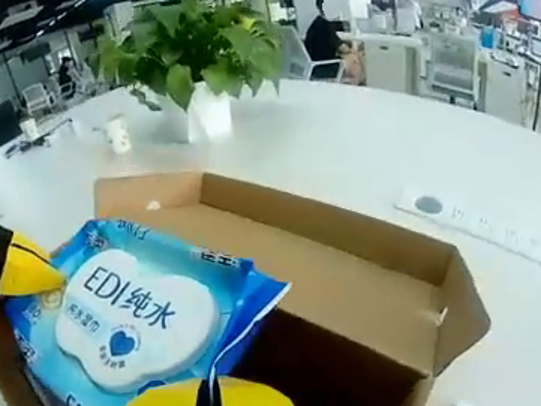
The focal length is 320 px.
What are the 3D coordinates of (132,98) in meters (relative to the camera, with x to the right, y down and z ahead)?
(-0.574, -0.474, 1.229)

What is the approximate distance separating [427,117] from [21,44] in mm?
6830

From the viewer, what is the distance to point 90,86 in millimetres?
5275

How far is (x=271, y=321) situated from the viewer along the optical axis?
0.587ft

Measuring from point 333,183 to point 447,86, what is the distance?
271.9 cm

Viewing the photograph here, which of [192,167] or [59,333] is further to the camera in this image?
[192,167]

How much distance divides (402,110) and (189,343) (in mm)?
774

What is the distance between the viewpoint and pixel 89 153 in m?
0.692

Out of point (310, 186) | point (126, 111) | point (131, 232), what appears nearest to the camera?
point (131, 232)

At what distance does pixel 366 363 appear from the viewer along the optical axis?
0.148 m

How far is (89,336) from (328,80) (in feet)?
9.140

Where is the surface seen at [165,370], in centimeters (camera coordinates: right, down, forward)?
(-4.3, 7.2, 11.6)

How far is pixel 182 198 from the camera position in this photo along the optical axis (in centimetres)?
36.2

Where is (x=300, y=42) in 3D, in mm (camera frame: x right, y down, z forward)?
(318, -1405, 2525)

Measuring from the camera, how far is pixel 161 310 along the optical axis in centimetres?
13.9

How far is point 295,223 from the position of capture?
1.096ft

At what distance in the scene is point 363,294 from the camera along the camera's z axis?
21.2 cm

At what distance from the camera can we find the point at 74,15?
15.075 ft

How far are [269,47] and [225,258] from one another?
0.533 meters

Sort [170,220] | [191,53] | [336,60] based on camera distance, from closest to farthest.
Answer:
1. [170,220]
2. [191,53]
3. [336,60]

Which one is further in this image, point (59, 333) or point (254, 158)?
point (254, 158)

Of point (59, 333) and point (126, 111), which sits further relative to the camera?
point (126, 111)

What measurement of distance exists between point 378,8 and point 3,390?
6.265 metres
